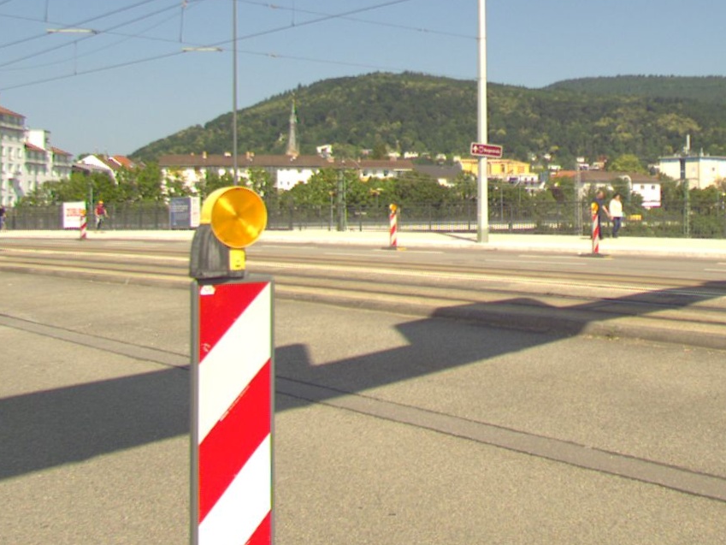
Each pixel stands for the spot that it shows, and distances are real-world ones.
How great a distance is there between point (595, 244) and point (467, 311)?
20.1 m

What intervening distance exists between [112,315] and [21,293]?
419cm

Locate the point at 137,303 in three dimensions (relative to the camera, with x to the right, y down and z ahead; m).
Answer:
(-3.05, 0.38, 12.49)

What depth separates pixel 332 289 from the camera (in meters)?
12.2

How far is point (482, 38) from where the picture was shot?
29167 mm

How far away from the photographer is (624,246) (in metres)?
26.6

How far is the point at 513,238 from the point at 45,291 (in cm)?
2266

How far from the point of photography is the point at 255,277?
14.6m

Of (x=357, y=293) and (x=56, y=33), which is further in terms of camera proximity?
(x=56, y=33)

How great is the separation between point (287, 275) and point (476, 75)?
16.8m

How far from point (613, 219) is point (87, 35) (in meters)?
18.0

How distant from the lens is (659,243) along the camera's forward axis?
2828 centimetres

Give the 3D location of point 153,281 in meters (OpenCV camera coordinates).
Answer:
(-3.28, 0.09, 14.39)

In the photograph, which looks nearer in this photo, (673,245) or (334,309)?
(334,309)

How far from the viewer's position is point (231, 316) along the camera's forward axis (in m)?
10.4

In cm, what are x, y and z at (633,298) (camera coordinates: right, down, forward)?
(329, 32, 1013)

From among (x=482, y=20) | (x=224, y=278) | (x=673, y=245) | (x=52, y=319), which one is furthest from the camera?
(x=482, y=20)

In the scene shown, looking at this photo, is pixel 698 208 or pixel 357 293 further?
pixel 698 208

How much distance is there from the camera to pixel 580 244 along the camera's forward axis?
28751mm

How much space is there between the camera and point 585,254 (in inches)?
1012

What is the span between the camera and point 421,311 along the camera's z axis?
966cm

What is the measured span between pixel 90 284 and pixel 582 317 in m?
9.46

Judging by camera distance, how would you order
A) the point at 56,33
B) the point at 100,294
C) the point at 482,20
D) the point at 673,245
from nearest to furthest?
1. the point at 100,294
2. the point at 56,33
3. the point at 673,245
4. the point at 482,20
